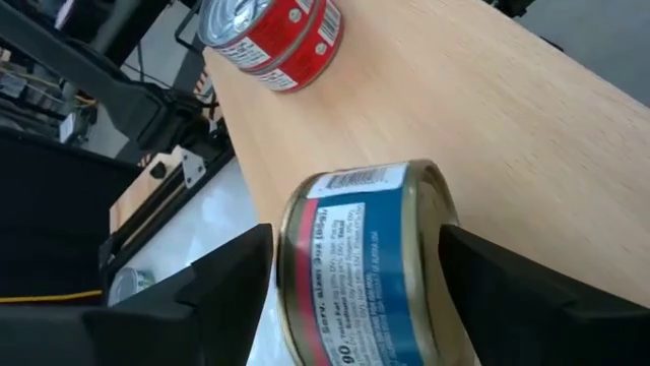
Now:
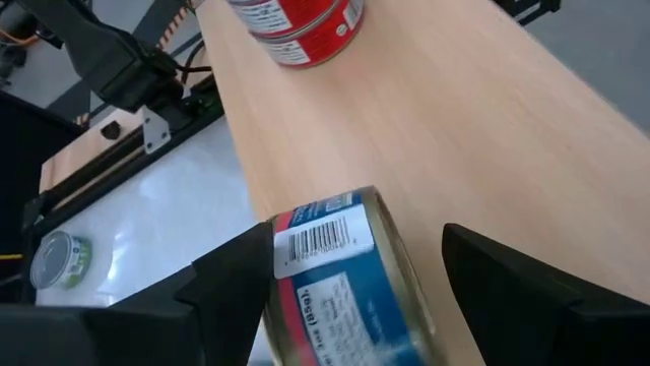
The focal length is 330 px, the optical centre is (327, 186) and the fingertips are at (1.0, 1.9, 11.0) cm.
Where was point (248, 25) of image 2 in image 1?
[235, 63]
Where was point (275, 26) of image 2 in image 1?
[256, 60]
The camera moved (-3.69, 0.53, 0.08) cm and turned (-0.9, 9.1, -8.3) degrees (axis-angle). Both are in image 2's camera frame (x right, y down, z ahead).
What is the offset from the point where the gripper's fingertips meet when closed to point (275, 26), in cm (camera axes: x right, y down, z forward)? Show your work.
Same point in image 1: (256, 60)
Lens distortion: small
With the camera's turn undone = (256, 60) rotated by (0.9, -9.1, 8.3) degrees = (219, 35)
Parallax in x = 219 - 275 = -56 px
Pixels from centre = 219 - 327 = -108 px
Depth = (focal length * move right - pixels from centre * move ahead) / parallax = (330 * (-3.69) - (-108) * 0.08) / (-56) = (-1217.7 - (-8.64)) / (-56) = -1209.06 / (-56) = 21.6 cm
Right of the camera = (x - centre x) * depth / focal length = (275 - 327) * 21.6 / 330 = -3.4 cm
Down from the camera = (y - centre y) * depth / focal length = (26 - 186) * 21.6 / 330 = -10.5 cm
From the fingertips = (right, down, depth) - fingertips = (-3.4, -10.5, 21.6) - (1.0, 1.9, 11.0) = (-4.4, -12.4, 10.6) cm
Between the fingers? no
